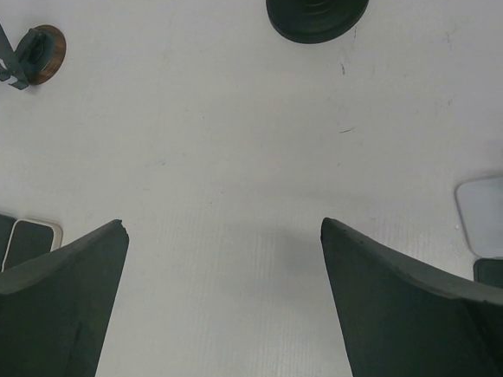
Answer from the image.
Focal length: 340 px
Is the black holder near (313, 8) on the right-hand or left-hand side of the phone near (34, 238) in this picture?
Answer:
right
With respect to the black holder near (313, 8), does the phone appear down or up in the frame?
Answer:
down
